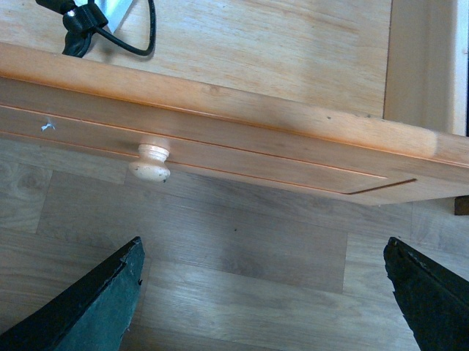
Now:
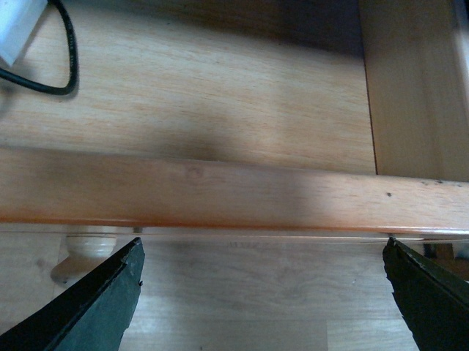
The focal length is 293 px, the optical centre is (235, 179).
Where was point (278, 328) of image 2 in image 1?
[303, 229]
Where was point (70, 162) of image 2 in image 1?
moved
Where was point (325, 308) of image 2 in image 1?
[349, 222]
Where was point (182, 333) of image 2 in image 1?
[221, 215]
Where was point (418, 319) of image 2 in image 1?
on the gripper
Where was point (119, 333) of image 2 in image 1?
on the gripper
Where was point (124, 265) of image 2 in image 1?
on the gripper
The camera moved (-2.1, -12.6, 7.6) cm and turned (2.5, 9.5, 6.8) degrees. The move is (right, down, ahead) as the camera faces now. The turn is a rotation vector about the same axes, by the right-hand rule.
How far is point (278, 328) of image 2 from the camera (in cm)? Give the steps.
Match in image 1: (303, 229)
Lens distortion: small
Corrected for the turn = (303, 229) rotated by (-2.5, -9.5, -6.8) degrees = (260, 235)
Shift in y = 235 - 328 = -93 px
Pixels from centre = 235 - 179 = 56 px
Depth = (focal length · move down - pixels from centre · move ahead) / shift = (293 · (-12.6) - 56 · 7.6) / (-93) = (-3691.8 - 425.6) / (-93) = -4117.4 / (-93) = 44.3 cm
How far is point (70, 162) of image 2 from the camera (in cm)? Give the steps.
Match in image 1: it moved, so can't triangulate
Depth ≈ 7.6 cm
